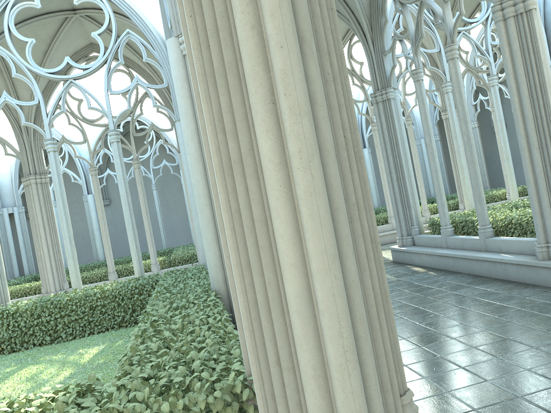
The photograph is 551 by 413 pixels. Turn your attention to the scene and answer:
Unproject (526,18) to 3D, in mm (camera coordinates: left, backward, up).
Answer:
(-3473, -6601, 2609)

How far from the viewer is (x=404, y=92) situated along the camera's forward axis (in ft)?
54.2

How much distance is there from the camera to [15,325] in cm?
864

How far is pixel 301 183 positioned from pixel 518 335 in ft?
13.7

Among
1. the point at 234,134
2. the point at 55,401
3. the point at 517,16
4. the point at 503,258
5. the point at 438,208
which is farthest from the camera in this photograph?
the point at 438,208

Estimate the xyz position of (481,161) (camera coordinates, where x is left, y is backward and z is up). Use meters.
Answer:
(-9.41, -21.76, 2.05)

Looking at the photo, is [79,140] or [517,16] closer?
[517,16]

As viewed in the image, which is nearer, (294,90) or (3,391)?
(294,90)

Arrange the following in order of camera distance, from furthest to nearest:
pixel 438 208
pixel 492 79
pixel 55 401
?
pixel 492 79 > pixel 438 208 > pixel 55 401

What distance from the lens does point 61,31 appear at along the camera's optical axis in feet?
41.9

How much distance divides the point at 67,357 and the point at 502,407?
6.40m

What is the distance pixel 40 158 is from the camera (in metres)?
14.2

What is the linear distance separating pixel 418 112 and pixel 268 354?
25840 mm

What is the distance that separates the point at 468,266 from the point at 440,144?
17864 mm

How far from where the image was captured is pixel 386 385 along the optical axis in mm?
2119

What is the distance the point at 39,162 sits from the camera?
46.5ft

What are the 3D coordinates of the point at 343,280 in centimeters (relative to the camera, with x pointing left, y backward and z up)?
(-27, -193, -30)

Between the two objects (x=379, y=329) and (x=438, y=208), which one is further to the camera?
(x=438, y=208)

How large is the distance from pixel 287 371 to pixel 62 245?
22.4 meters

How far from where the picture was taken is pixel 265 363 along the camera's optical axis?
6.88 ft

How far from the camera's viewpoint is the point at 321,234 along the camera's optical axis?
190cm

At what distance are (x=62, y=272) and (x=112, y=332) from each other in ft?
20.7

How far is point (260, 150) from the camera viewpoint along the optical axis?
2003mm
